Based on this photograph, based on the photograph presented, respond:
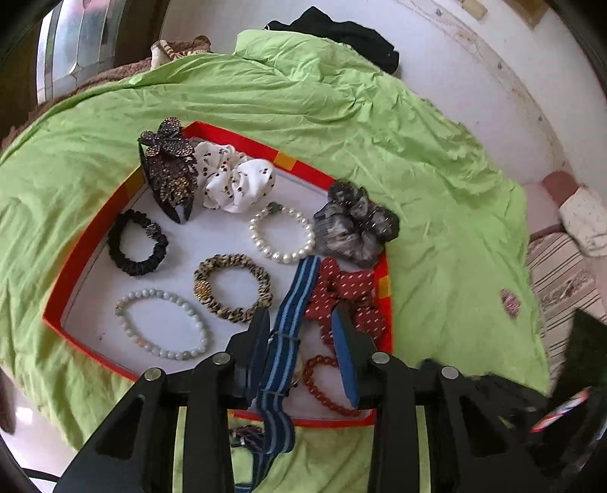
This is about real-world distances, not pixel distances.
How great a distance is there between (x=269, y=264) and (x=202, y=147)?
13.1 cm

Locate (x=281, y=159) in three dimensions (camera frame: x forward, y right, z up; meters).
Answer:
(0.270, -0.025, 0.115)

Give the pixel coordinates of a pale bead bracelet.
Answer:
(163,328)

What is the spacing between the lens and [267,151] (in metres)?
0.26

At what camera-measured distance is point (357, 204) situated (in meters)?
0.23

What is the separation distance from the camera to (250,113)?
346mm

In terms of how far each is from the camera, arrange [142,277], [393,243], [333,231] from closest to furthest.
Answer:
[142,277]
[333,231]
[393,243]

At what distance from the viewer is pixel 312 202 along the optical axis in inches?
10.81

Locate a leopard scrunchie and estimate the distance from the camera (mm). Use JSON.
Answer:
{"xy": [233, 286], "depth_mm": 176}

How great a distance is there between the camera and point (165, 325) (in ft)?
0.45

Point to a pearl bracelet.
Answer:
[282, 235]

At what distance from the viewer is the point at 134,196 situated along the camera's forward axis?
16.8 centimetres

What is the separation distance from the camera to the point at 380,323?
19.3 cm

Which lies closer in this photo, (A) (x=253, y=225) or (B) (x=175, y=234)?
(B) (x=175, y=234)

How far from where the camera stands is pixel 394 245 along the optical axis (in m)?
0.32

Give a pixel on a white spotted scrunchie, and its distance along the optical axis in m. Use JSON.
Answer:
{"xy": [237, 178], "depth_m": 0.188}

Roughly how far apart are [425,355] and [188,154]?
0.32 meters

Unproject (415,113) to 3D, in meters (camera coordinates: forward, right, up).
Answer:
(0.473, 0.294, 0.364)

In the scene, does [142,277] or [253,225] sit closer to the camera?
[142,277]

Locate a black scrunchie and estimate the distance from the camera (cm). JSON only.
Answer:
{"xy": [137, 247], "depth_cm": 15.2}

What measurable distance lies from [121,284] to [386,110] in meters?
0.61

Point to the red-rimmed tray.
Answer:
[95,231]
